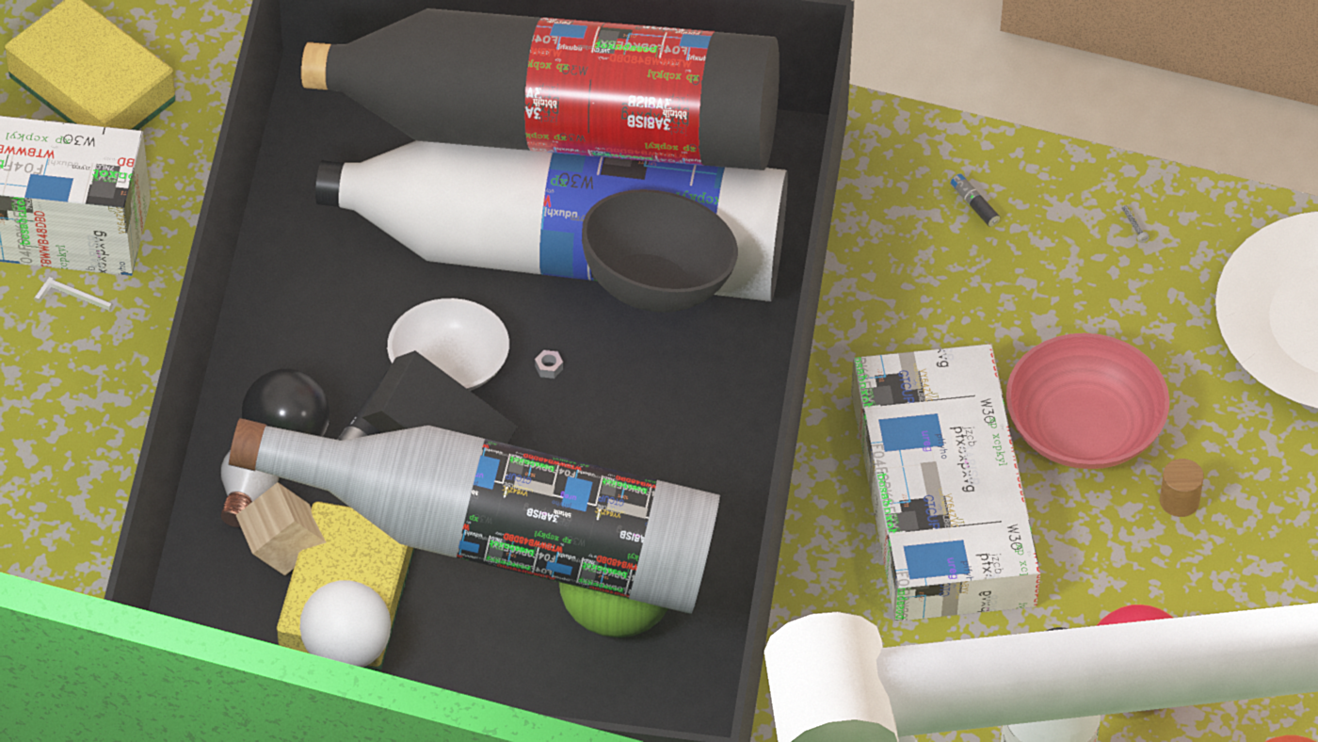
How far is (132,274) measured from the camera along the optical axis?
11.509 feet

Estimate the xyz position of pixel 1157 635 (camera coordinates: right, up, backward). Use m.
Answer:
(0.270, -0.143, -2.826)

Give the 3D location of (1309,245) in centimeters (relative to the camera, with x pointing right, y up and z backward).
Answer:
(43.9, 8.5, -352.1)

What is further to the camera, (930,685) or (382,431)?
(382,431)

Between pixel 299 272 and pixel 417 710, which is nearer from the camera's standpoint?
pixel 417 710

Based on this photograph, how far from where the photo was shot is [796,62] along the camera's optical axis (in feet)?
11.66

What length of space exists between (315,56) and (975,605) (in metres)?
0.57

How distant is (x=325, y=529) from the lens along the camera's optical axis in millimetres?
3344

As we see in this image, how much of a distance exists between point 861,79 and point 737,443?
1.23m

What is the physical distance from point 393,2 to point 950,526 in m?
0.56

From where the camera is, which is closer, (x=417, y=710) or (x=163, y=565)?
(x=417, y=710)

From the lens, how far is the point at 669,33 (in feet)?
11.20

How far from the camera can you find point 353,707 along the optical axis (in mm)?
2718

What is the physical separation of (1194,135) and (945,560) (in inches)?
52.12

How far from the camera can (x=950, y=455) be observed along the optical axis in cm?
337.8

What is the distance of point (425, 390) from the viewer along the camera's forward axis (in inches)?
132.48

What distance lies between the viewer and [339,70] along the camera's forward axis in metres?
3.45
